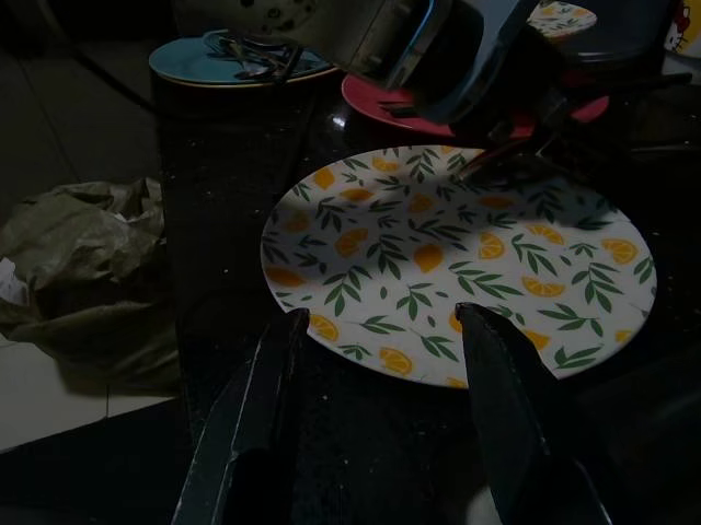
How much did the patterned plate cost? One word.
Unknown
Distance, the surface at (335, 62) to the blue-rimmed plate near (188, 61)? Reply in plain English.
I'd say 30.1 centimetres.
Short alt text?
Robot grippers around a citrus-patterned plate on a dark counter
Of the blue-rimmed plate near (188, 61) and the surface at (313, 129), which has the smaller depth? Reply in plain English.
The surface at (313, 129) is closer.
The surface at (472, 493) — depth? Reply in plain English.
Somewhere near 14.3 centimetres.
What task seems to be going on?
Robot handling plates and utensils
